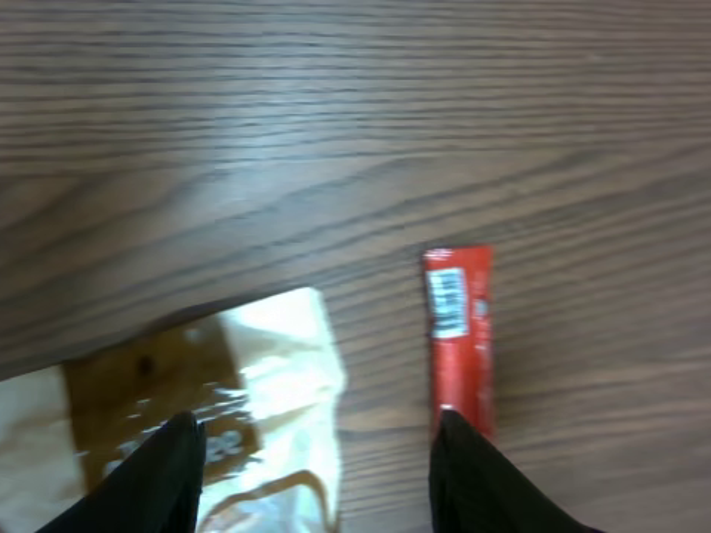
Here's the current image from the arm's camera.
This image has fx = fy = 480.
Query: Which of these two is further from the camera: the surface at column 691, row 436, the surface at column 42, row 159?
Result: The surface at column 691, row 436 is the more distant one.
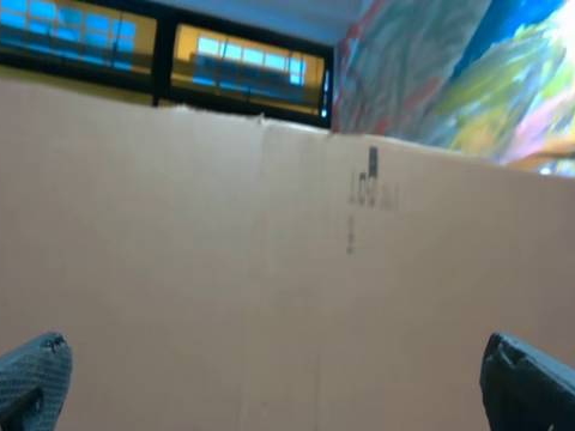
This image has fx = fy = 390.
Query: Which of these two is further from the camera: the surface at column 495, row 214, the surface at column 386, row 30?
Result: The surface at column 386, row 30 is the more distant one.
